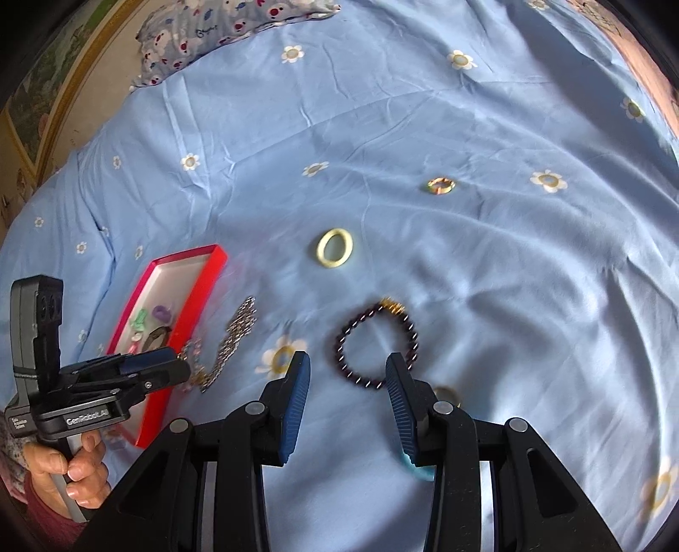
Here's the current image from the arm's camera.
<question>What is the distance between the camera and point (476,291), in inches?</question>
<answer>6.9</answer>
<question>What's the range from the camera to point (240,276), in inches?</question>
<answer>12.2</answer>
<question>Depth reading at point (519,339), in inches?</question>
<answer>5.3</answer>
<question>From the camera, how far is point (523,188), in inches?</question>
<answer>8.2</answer>
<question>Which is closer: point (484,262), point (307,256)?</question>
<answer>point (484,262)</answer>
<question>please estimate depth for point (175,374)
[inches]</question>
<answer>6.2</answer>
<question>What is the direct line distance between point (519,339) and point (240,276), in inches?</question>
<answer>11.8</answer>
